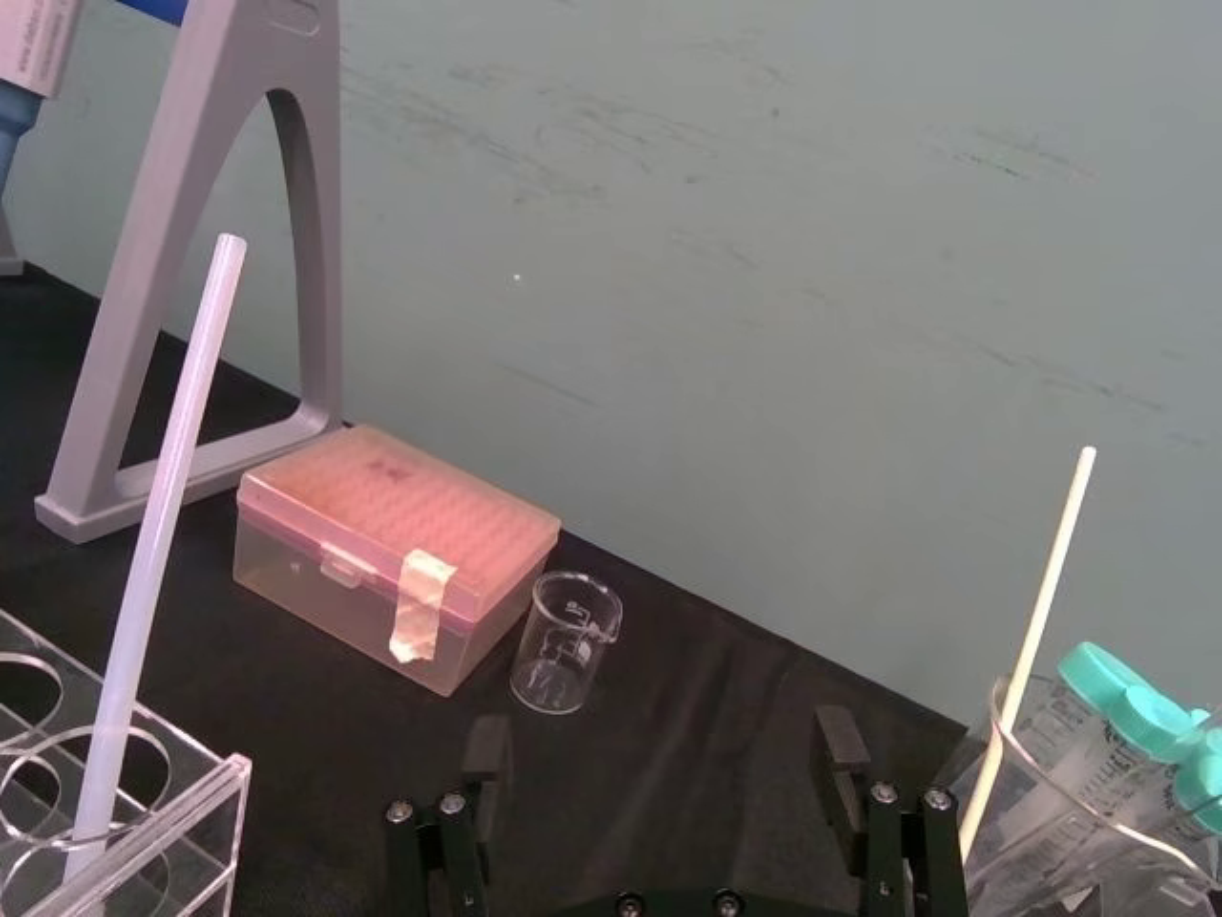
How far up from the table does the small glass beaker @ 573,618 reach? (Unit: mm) 48 millimetres
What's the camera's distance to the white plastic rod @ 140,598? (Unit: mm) 166 millimetres
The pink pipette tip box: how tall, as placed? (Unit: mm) 56 millimetres
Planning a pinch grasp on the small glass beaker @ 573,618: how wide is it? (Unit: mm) 34 millimetres
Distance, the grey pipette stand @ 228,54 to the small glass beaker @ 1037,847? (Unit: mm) 402 millimetres
